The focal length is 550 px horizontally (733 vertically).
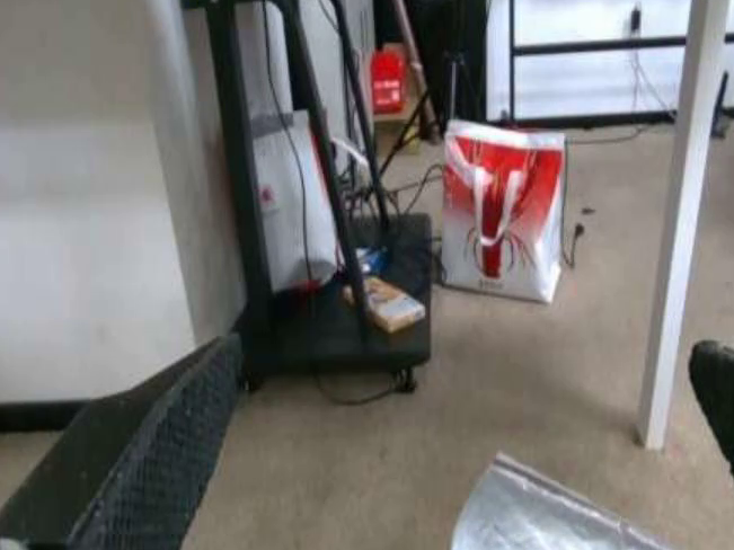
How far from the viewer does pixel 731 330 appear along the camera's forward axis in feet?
3.609

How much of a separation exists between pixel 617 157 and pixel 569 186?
426mm

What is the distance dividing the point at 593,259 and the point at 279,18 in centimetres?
93.3

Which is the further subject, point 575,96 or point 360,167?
point 575,96

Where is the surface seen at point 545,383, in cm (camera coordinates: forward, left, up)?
(103.8, -35.1, -16.2)

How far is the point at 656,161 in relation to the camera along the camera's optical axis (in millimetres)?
2200

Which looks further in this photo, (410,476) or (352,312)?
(352,312)

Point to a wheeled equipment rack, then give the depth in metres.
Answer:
(325, 258), 1.174 metres

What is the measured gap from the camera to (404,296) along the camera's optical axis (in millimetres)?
1149

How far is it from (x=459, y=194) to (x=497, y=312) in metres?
0.233

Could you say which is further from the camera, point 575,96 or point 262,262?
point 575,96

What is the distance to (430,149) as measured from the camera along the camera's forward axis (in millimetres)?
2576

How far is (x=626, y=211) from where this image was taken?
1748 mm

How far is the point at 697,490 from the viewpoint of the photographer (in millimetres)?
762

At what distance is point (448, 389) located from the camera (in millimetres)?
1049

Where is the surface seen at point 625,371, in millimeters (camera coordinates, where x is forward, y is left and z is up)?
(1038, -516, -145)

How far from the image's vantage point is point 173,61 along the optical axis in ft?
3.099

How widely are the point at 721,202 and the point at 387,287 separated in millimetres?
1295
